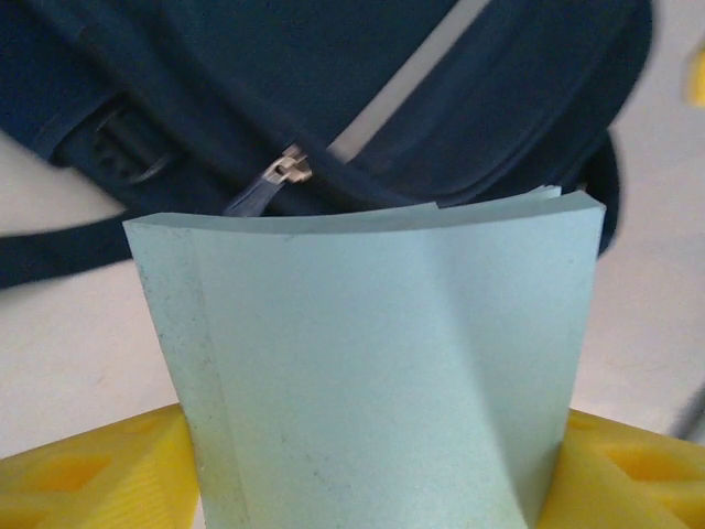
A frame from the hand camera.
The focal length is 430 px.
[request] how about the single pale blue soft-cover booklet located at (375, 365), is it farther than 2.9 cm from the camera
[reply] Yes
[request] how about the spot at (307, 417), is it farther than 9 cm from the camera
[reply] No
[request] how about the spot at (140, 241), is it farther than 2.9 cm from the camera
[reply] Yes
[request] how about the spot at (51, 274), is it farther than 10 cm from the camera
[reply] Yes
